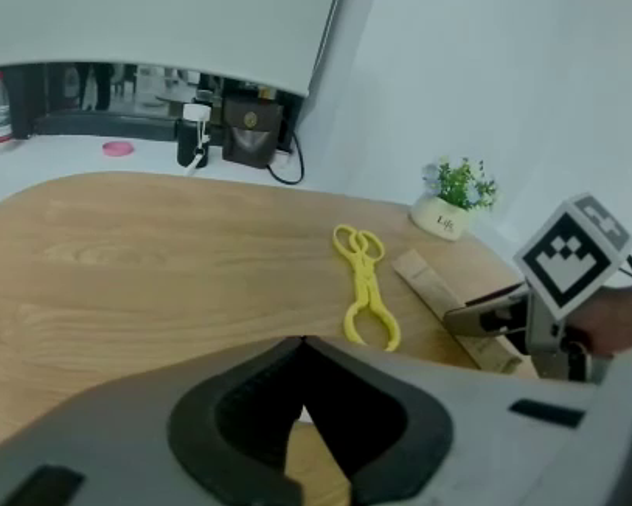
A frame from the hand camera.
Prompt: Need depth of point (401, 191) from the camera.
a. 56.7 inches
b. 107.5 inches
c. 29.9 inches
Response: c

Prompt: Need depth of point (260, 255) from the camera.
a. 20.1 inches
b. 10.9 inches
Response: b

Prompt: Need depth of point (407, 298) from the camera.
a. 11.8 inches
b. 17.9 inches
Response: a

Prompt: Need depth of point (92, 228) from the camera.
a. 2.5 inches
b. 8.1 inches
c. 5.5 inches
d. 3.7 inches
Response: b

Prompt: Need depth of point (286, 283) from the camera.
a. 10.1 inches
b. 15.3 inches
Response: a

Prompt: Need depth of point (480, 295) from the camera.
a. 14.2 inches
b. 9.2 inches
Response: a

